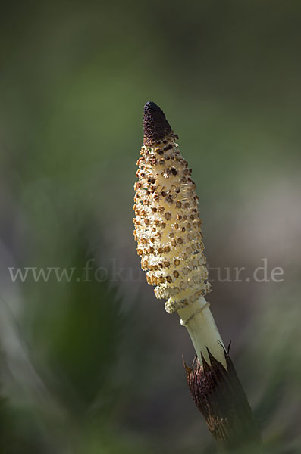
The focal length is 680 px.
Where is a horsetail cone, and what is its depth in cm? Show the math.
Pixel: (172, 234)
Endpoints: (147, 102), (199, 359)
Span in the image = sqrt((199 - 147)**2 + (359 - 102)**2) = 262 px
Actual span ~ 5.8 cm
Distance from the camera = focal length * actual span / span in the image = 680 * 5.8 / 262 = 15.1 cm
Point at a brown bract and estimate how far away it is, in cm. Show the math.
Pixel: (222, 402)
Endpoints: (202, 355), (257, 451)
Span in the image = sqrt((257 - 202)**2 + (451 - 355)**2) = 111 px
Actual span ~ 2.6 cm
Distance from the camera = focal length * actual span / span in the image = 680 * 2.6 / 111 = 15.9 cm
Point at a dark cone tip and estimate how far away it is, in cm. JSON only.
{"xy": [155, 124], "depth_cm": 15.2}
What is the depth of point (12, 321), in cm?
20.9
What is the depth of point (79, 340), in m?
0.190
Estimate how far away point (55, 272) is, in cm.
20.5
